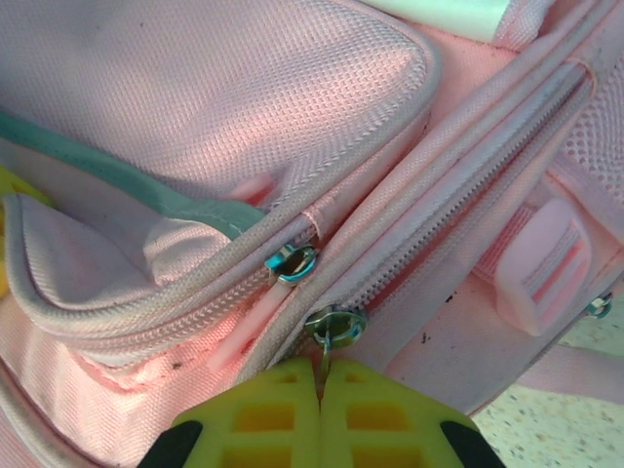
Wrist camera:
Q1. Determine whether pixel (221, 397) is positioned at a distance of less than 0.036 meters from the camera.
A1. No.

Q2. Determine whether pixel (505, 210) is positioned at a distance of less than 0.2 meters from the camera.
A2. Yes.

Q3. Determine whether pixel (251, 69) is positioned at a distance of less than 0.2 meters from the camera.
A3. Yes.

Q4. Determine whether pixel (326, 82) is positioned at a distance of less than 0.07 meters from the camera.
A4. No.

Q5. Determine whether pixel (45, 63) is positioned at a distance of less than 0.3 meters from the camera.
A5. Yes.

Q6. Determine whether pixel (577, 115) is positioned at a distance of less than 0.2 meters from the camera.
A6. Yes.

